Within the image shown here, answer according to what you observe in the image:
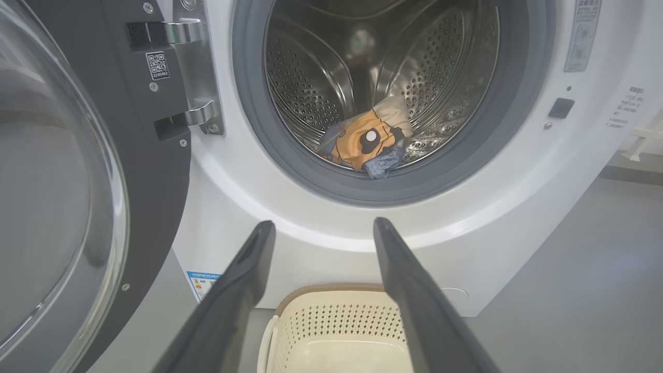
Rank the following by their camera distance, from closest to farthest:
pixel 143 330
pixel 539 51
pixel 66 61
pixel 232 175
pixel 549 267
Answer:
pixel 66 61 → pixel 539 51 → pixel 232 175 → pixel 143 330 → pixel 549 267

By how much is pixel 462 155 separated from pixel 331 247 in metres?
0.218

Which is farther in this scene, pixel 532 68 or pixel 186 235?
pixel 186 235

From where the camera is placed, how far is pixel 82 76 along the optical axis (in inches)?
5.60

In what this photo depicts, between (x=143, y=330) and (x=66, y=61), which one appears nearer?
(x=66, y=61)

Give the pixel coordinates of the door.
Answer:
(78, 182)

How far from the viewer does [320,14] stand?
0.472m

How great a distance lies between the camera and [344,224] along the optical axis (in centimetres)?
36.5

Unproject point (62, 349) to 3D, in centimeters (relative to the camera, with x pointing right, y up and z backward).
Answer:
(-15.1, -9.4, -12.7)

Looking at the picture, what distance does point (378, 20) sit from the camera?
1.595 ft

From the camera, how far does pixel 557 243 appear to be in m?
0.692

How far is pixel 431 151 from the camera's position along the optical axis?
36.0cm

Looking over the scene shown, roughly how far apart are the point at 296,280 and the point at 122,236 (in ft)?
1.022

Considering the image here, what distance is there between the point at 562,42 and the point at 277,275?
46.0 cm

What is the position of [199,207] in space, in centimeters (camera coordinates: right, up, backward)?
(-17.3, -3.4, -32.2)

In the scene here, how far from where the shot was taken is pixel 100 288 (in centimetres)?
13.7

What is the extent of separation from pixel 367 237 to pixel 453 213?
0.416ft

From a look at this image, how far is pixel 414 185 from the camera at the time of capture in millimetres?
329
